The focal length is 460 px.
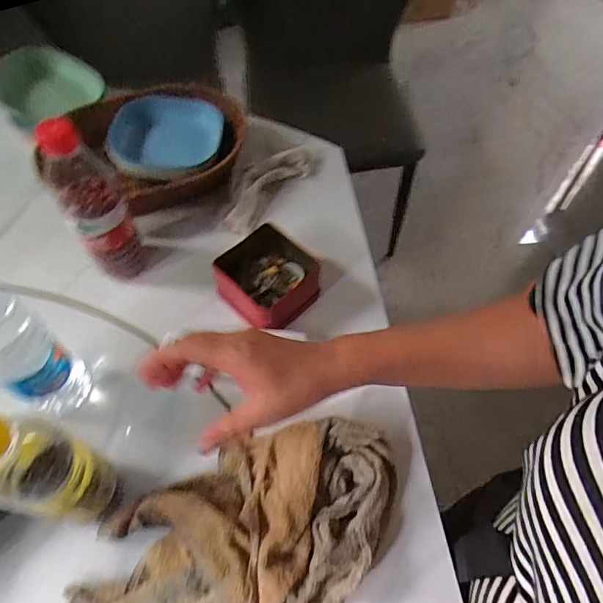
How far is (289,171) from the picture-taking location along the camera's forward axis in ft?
2.223

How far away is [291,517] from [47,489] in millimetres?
195

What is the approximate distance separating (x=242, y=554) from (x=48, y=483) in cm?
17.1

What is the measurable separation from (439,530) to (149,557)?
26.5 centimetres

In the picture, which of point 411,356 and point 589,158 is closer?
point 411,356

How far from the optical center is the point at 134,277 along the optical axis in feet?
1.896

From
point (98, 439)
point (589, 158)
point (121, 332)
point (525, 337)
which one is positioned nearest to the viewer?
point (525, 337)

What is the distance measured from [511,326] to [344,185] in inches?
14.73

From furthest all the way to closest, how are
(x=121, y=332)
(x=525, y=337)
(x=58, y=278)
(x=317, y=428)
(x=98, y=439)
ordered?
(x=58, y=278), (x=121, y=332), (x=98, y=439), (x=317, y=428), (x=525, y=337)

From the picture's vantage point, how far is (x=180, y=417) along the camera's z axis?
0.499 metres

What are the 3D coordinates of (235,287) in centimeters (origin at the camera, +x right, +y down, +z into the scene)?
(-7.3, -1.6, 51.5)

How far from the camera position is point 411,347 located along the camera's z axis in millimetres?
353

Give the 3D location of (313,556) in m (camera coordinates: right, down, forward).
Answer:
(0.011, 0.223, 0.404)

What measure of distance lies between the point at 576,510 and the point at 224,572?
1.000 ft

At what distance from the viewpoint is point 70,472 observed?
13.81 inches

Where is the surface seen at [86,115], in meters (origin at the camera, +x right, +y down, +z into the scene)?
(-0.282, -0.244, 0.607)

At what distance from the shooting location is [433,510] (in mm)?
435

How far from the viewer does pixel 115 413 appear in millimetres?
499

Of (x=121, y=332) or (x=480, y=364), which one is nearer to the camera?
(x=480, y=364)

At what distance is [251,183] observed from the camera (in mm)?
666

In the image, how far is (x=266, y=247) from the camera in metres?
0.566

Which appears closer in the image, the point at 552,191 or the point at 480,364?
the point at 480,364

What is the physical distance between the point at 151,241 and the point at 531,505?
1.771ft
